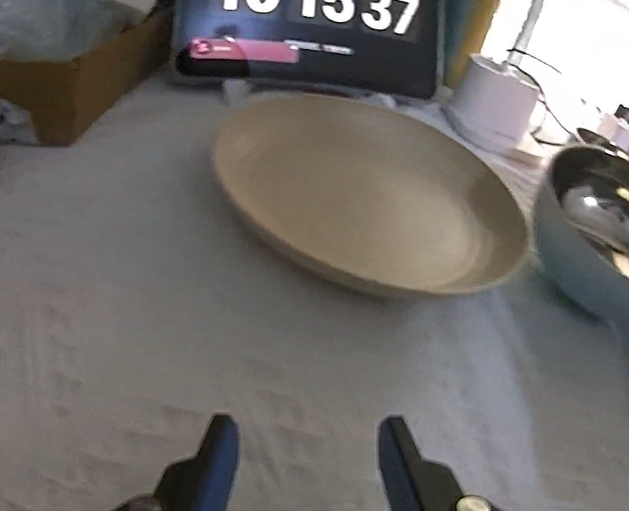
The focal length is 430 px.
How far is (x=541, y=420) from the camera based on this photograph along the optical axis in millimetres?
166

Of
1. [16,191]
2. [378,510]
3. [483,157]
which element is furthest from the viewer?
[483,157]

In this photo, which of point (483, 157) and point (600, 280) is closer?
point (600, 280)

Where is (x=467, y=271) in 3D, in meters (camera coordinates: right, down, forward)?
(0.087, 0.007, 0.230)

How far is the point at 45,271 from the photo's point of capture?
172 mm

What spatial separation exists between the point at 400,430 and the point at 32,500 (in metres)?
0.124

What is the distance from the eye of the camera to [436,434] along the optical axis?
15.3 centimetres

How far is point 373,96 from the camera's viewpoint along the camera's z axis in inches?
14.17

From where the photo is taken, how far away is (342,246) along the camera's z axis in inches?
8.72

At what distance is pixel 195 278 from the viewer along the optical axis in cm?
18.7

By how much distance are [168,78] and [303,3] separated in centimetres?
13.5

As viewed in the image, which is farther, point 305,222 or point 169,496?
point 305,222

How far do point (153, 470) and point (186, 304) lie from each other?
7.4cm

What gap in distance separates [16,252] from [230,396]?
0.136 metres

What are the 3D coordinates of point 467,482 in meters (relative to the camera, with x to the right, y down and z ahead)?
(0.061, 0.086, 0.139)

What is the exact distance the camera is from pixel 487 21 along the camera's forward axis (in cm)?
38.7

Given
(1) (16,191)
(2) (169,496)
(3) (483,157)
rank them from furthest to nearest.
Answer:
(3) (483,157), (1) (16,191), (2) (169,496)

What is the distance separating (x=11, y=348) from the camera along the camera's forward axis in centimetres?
14.0

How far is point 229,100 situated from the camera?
31.8cm

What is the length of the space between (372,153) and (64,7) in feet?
0.776

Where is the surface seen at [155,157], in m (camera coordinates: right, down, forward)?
(-0.100, -0.065, 0.251)

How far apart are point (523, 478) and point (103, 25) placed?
34.2cm

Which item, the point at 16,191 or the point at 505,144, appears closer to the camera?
the point at 16,191
